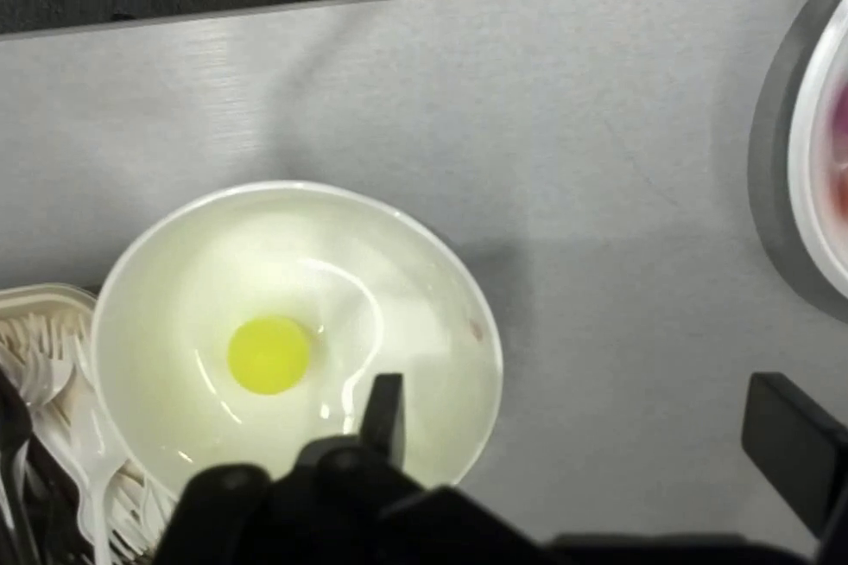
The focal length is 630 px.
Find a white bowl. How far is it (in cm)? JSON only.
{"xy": [292, 249], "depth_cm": 32.0}
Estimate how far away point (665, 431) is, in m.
0.39
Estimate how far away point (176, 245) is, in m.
0.28
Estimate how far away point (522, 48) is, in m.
0.30
